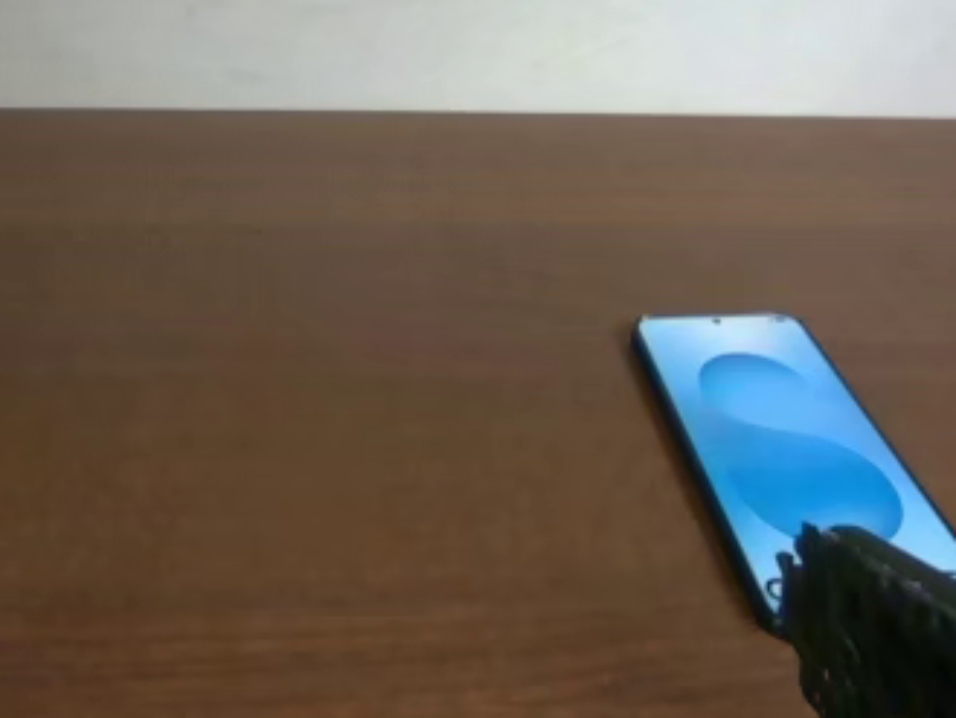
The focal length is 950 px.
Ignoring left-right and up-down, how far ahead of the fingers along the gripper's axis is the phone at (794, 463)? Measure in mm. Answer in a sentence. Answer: Projected onto the approach axis, the distance from the fingertips to the phone at (794, 463) comes to 203 mm.
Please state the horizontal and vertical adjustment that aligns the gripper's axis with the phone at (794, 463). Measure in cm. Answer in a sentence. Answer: The sideways and vertical offset from the gripper's axis to the phone at (794, 463) is 15.4 cm to the right and 15.5 cm down.
